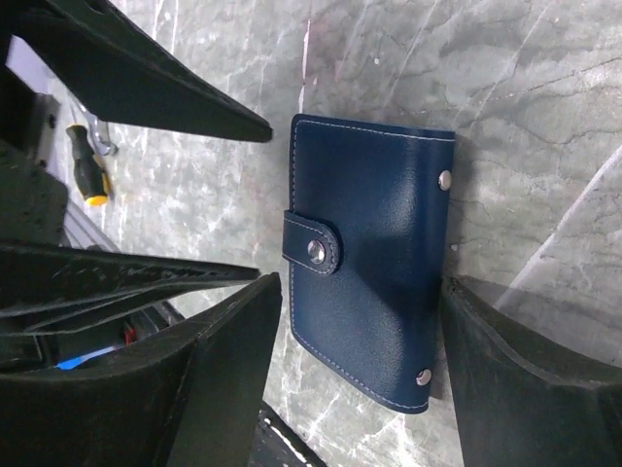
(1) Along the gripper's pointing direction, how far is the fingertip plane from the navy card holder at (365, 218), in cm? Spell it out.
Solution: Two centimetres
